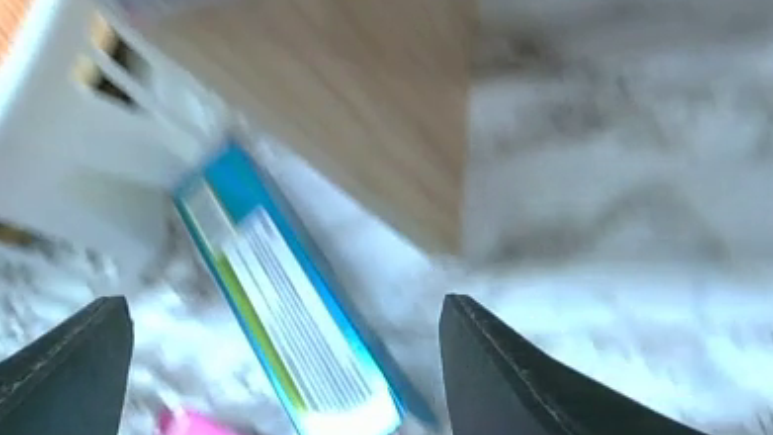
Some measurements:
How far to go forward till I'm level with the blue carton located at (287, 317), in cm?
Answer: Approximately 11.0 cm.
